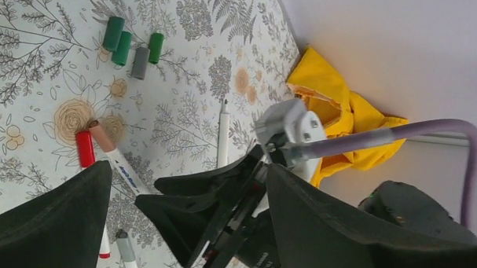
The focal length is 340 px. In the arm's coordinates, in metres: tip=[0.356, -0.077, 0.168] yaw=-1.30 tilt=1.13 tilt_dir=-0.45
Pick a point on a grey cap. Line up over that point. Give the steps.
Grey cap: at (123, 242)
Spot straight below the gripper: (11, 136)
Offset right in the image ≈ 0.098 m
Offset up in the image ≈ -0.118 m
Image right, in the arm's axes = (cos(yaw), sin(yaw)) = (cos(-1.30), sin(-1.30)) = (0.267, -0.964)
Image up, in the arm's axes = (-sin(yaw), cos(yaw)) = (0.964, 0.267)
Move = offset right * image right + offset up * image up = 0.098 * (0.267, -0.964) + (-0.118) * (0.964, 0.267) = (-0.088, -0.126) m
New position = tip + move = (0.356, -0.077) + (-0.088, -0.126) = (0.268, -0.203) m
Length of the move = sqrt((-0.088)^2 + (-0.126)^2) = 0.154 m
Already lined up (within 0.02 m)? 0.154 >= 0.02, so no
